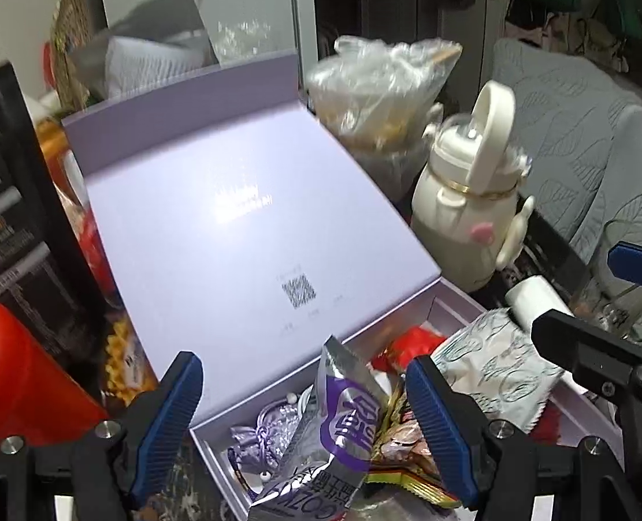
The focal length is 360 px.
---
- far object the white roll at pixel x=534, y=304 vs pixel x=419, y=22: pixel x=419, y=22
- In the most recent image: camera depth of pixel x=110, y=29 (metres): 0.321
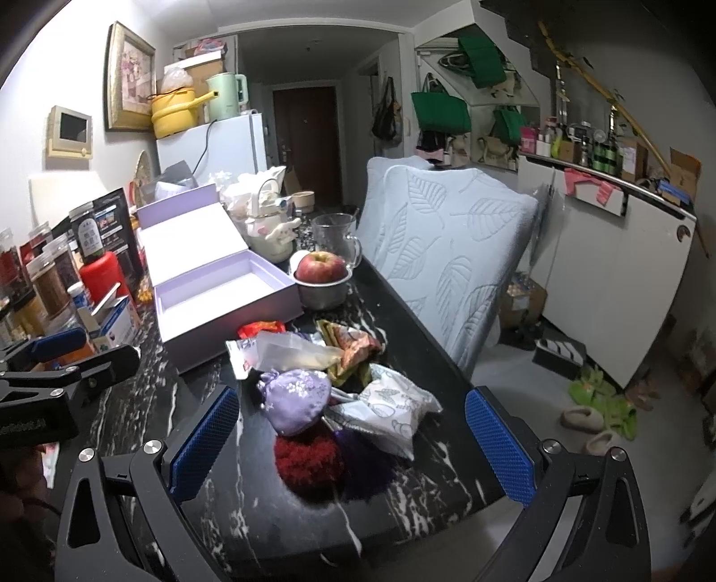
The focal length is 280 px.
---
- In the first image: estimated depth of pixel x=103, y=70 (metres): 0.353
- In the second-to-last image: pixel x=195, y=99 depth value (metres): 0.270
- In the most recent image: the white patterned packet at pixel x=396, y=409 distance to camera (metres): 0.225
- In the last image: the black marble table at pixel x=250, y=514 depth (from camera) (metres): 0.181
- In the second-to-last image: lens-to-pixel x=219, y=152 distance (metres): 0.285
